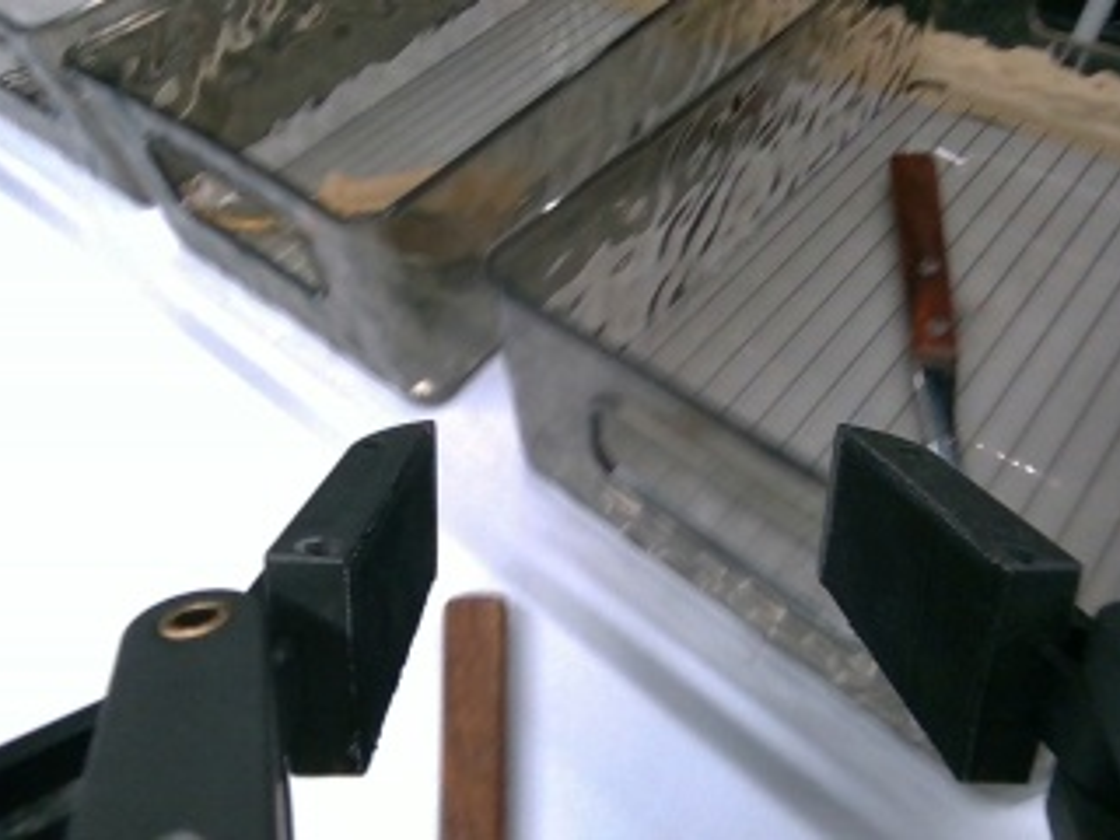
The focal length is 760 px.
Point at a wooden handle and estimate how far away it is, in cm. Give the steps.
Pixel: (474, 712)
Edge pixels: (442, 715), (505, 715)
Apparent size = 505 - 442 = 63 px
Real size: about 1.5 cm
Depth = focal length * real size / apparent size = 760 * 1.5 / 63 = 18.1 cm
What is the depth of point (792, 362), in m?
0.240
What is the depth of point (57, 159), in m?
0.347
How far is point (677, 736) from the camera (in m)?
0.178
